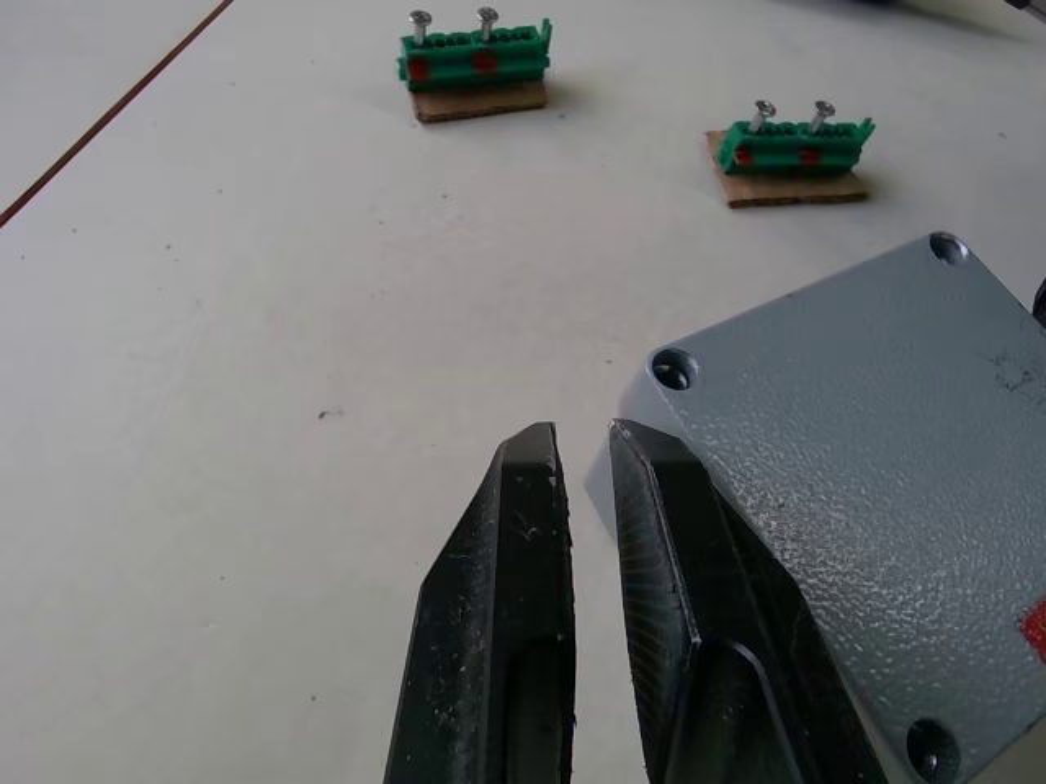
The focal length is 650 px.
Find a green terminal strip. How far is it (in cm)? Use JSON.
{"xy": [448, 61], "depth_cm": 19.4}
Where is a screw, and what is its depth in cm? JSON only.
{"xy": [826, 110], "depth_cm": 19.5}
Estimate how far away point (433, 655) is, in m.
0.06
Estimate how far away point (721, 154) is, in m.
0.20
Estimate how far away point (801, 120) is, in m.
0.23
